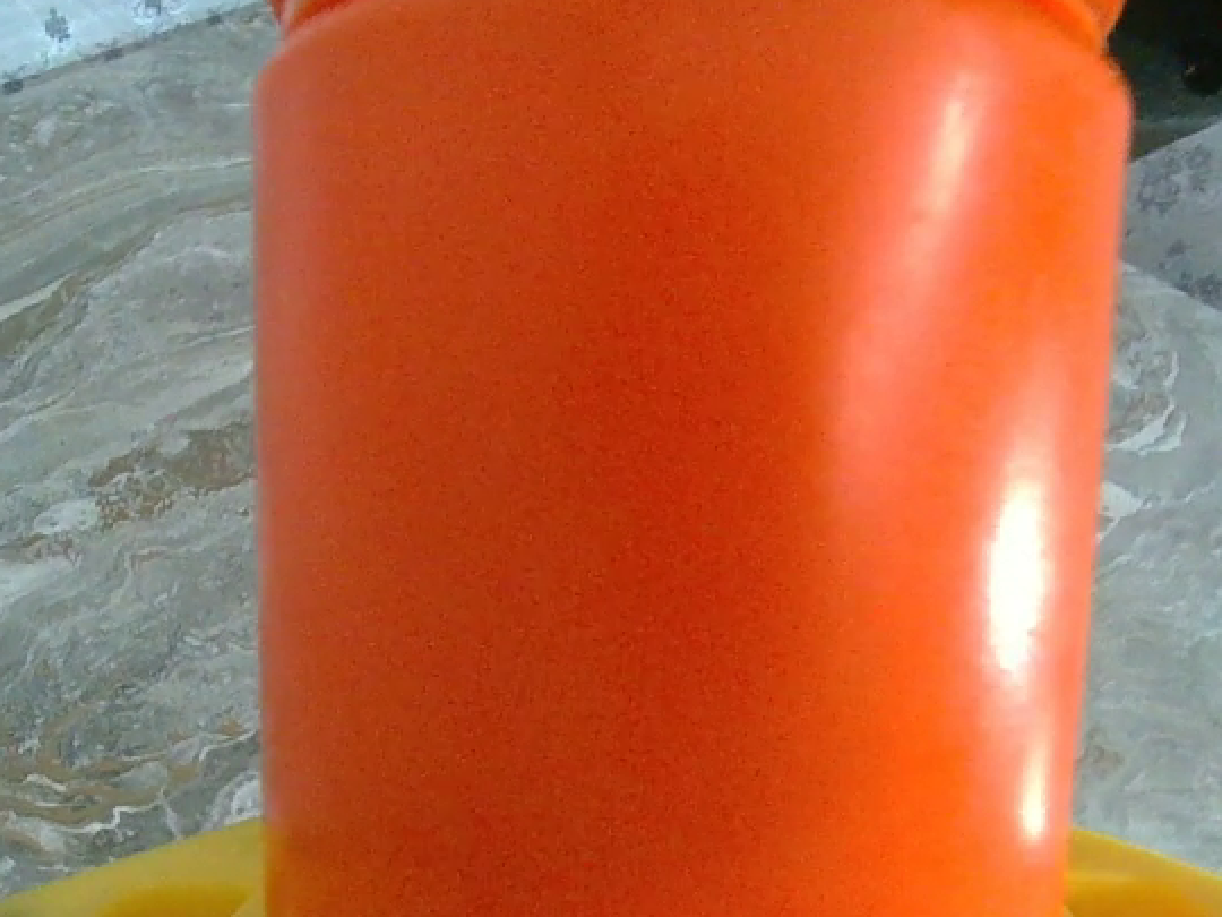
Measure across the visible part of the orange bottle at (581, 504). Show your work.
True span ≈ 5.1 cm
Opposite edges: (263, 504), (1094, 504)
Apparent span = 1094 - 263 = 831 px
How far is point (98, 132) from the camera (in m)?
0.380
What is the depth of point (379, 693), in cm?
5.0
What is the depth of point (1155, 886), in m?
0.066
